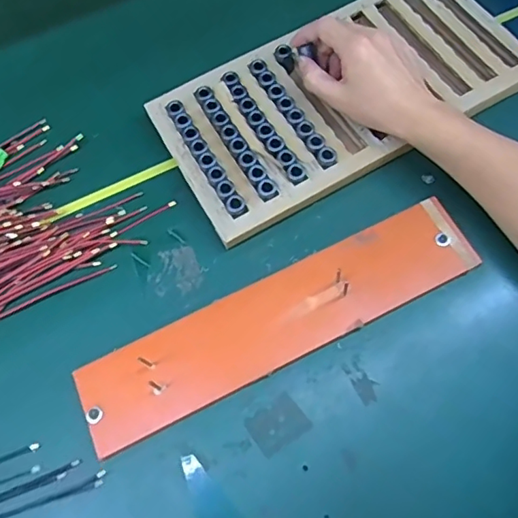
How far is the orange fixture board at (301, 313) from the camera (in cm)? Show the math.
Edge pixels: (84, 419), (461, 230)
Physical size: about 35.4 cm
Size in the image = sqrt((461 - 84)^2 + (419 - 230)^2) = 422 px
Focal length: about 540 px
Distance from the camera = focal length * physical size / size in the image = 540 * 35.4 / 422 = 45.3 cm
